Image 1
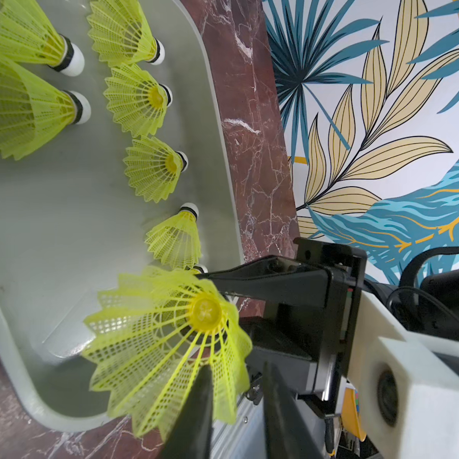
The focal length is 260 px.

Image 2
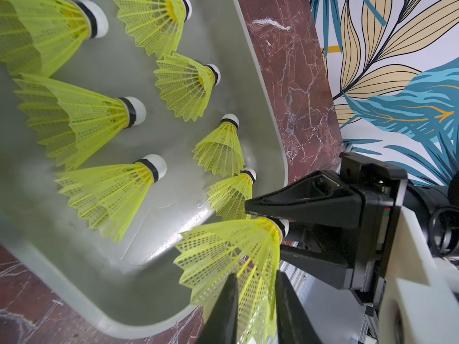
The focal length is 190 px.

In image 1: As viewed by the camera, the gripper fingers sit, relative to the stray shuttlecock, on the right.
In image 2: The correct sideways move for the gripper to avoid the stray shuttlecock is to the right.
